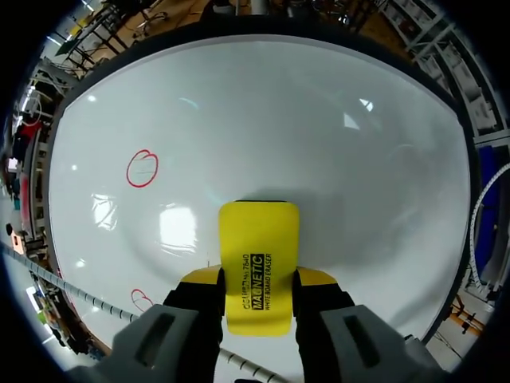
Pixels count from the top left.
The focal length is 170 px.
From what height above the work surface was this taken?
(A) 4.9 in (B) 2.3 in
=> (A)
